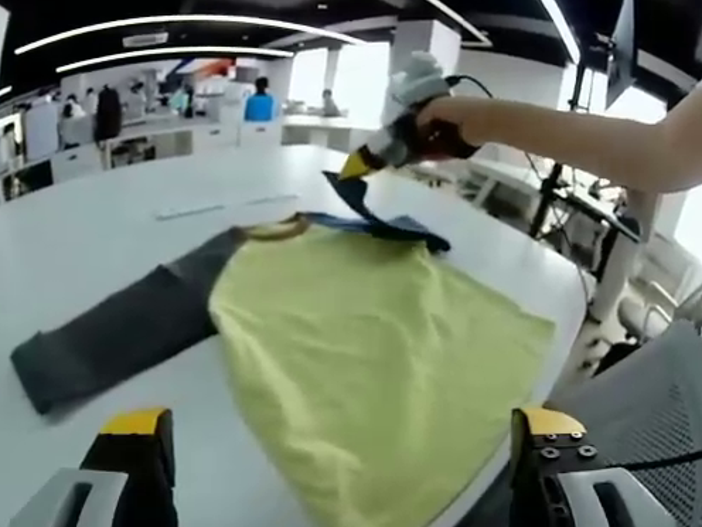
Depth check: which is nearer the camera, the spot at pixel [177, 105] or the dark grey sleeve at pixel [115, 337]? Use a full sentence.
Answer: From the camera's viewpoint, the closer of the spot at pixel [177, 105] and the dark grey sleeve at pixel [115, 337] is the dark grey sleeve at pixel [115, 337].
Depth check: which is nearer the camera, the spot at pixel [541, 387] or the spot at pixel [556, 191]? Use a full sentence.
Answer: From the camera's viewpoint, the closer of the spot at pixel [541, 387] and the spot at pixel [556, 191] is the spot at pixel [541, 387].
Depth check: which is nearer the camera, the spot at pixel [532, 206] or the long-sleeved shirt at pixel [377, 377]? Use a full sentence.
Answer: From the camera's viewpoint, the closer of the spot at pixel [532, 206] and the long-sleeved shirt at pixel [377, 377] is the long-sleeved shirt at pixel [377, 377].
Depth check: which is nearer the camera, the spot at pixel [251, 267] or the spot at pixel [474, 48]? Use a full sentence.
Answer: From the camera's viewpoint, the closer of the spot at pixel [251, 267] and the spot at pixel [474, 48] is the spot at pixel [251, 267].
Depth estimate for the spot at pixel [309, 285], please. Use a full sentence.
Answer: The distance between the lens and the spot at pixel [309, 285] is 13.4 in.
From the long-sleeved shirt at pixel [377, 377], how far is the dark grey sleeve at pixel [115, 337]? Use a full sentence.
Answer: The long-sleeved shirt at pixel [377, 377] and the dark grey sleeve at pixel [115, 337] sit about 9.8 in from each other.
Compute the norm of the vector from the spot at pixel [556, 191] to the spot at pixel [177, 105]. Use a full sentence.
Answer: From the spot at pixel [556, 191] to the spot at pixel [177, 105] it is 232.9 in.
